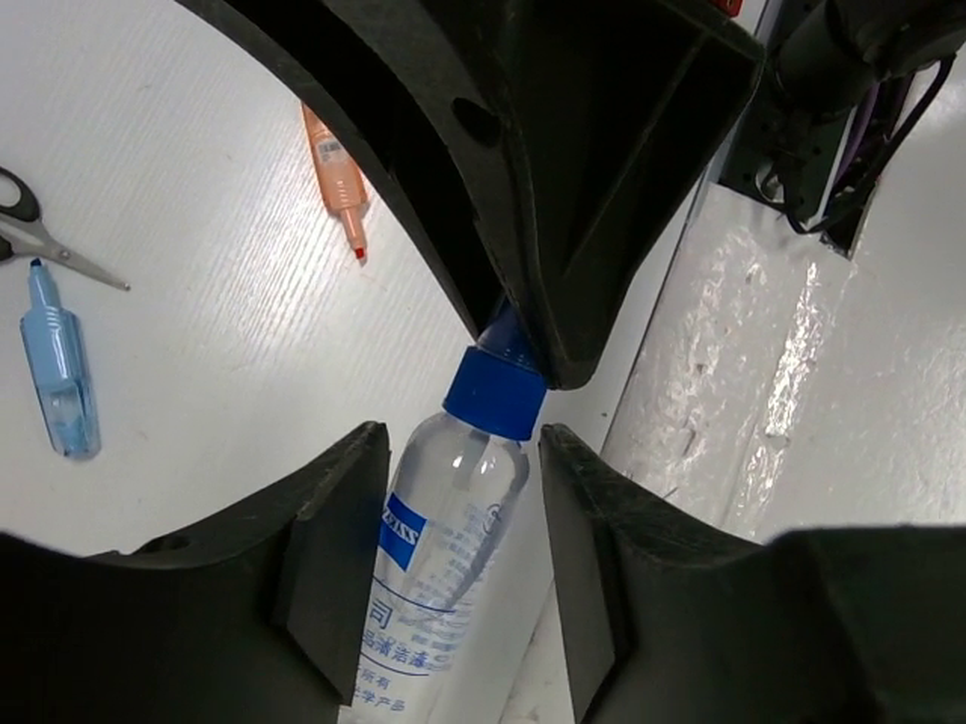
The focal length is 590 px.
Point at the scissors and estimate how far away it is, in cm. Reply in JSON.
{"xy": [21, 217], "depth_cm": 33.9}
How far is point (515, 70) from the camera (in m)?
0.094
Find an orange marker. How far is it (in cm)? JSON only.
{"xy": [340, 180], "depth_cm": 35.8}
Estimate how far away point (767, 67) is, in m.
0.408
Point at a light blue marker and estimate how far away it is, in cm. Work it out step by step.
Pixel: (49, 328)
Edges: (37, 259), (75, 459)
Size in pixels = √((75 − 37)² + (459 − 259)²) = 204 px
Real size ≈ 11.7 cm
Depth = focal length × real size ÷ size in pixels = 590 × 11.7 ÷ 204 = 33.8 cm
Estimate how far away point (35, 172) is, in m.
0.346
